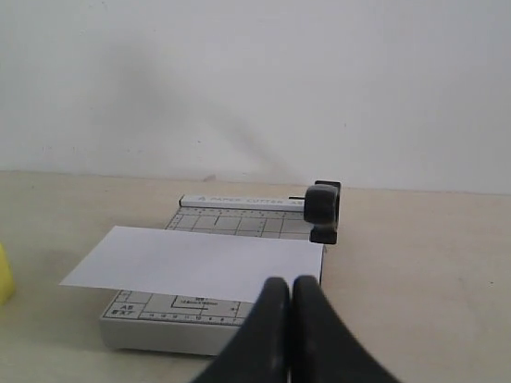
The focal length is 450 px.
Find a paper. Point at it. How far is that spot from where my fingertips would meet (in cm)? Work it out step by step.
Where the fingertips would meet: at (290, 307), depth ≈ 12.0 cm
Paper: at (218, 266), depth ≈ 45.2 cm
Ahead = object depth - fingertip depth = 45.2 - 12.0 = 33.2 cm
Right of the fingertips ≈ -7.3 cm
Down from the fingertips ≈ 4.8 cm
Total distance = √(ahead² + right² + down²) = √(33.2² + (-7.3)² + 4.8²) = 34.3 cm
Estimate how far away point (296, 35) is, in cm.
60.7
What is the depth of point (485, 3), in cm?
56.2
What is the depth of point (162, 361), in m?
0.396
